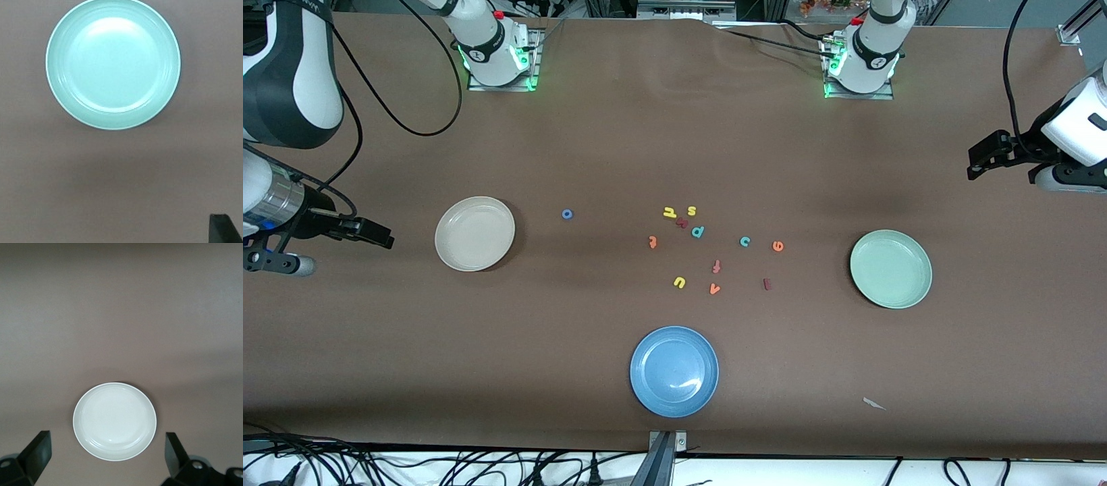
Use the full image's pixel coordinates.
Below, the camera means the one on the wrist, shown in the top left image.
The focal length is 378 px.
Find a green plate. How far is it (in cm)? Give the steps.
Position in the image: (113, 63)
Edges: (65, 15), (160, 110)
Span in the image = sqrt((160 - 65)^2 + (110 - 15)^2) = 134 px
Real span: about 19.9 cm
Depth = focal length * real span / span in the image = 378 * 19.9 / 134 = 56.1 cm
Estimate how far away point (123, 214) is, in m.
0.607
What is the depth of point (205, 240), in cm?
60.7
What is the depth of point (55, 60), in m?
0.566
